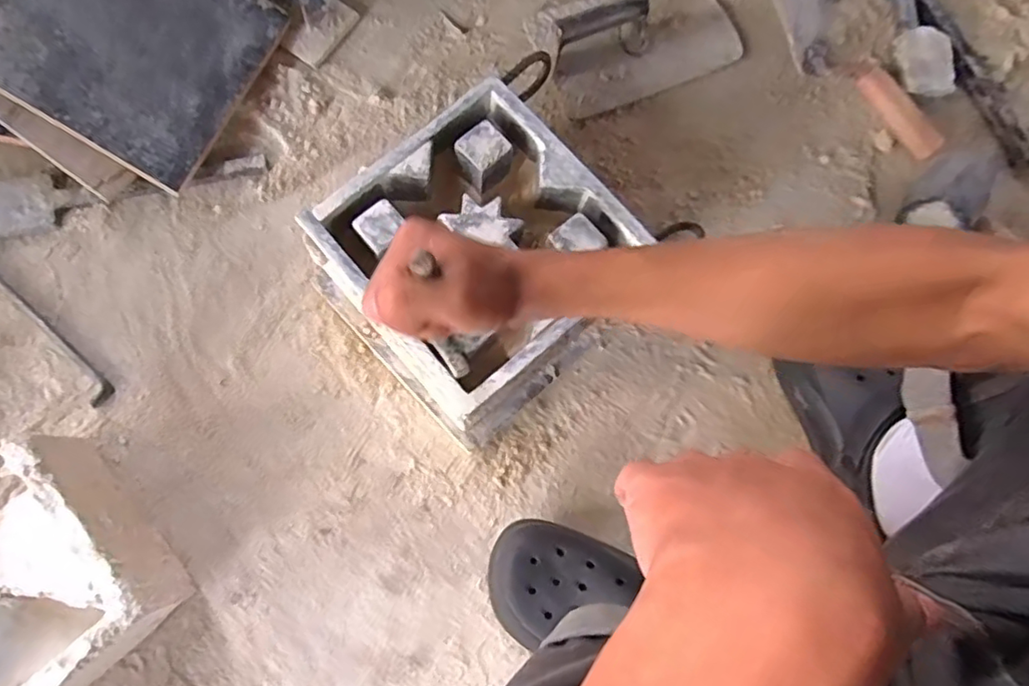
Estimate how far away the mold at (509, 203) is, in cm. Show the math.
Opposite edges: (383, 153), (560, 375)
Physical size ≈ 27.5 cm
Size in the image = √((560 − 383)² + (375 − 153)²) = 284 px
Focal length ≈ 610 px
Depth = focal length × physical size ÷ size in the image = 610 × 27.5 ÷ 284 = 59.1 cm
